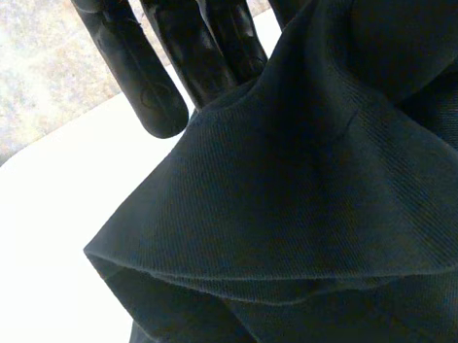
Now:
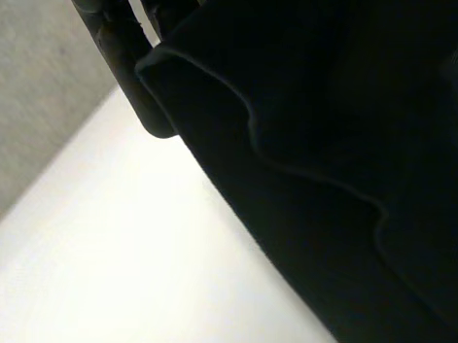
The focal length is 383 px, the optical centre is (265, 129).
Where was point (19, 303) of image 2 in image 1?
[34, 218]
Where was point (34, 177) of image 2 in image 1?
[77, 114]
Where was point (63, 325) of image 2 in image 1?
[69, 250]
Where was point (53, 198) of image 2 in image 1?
[90, 139]
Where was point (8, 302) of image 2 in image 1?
[24, 214]
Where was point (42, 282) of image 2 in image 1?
[59, 207]
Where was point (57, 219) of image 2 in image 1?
[89, 157]
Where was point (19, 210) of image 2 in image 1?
[55, 138]
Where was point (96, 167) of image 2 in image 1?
[137, 125]
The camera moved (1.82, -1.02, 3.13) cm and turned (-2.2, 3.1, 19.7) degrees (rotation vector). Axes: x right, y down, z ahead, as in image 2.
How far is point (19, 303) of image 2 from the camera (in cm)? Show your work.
In image 1: (34, 218)
Lens distortion: small
Corrected for the turn = (34, 218) rotated by (2.2, -3.1, -19.7) degrees = (51, 283)
Parallax in x = 51 - 19 = 32 px
Pixels from centre = 51 - 265 = -214 px
Depth = (focal length × move right - pixels from centre × move ahead) / parallax = (383 × 1.82 - (-214) × 3.13) / 32 = (697.06 - (-669.82)) / 32 = 1366.88 / 32 = 42.7 cm
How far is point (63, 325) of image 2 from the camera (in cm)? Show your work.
In image 1: (69, 250)
Lens distortion: small
Corrected for the turn = (69, 250) rotated by (2.2, -3.1, -19.7) degrees = (97, 300)
Parallax in x = 97 - 63 = 34 px
Pixels from centre = 97 - 265 = -168 px
Depth = (focal length × move right - pixels from centre × move ahead) / parallax = (383 × 1.82 - (-168) × 3.13) / 34 = (697.06 - (-525.84)) / 34 = 1222.9 / 34 = 36.0 cm
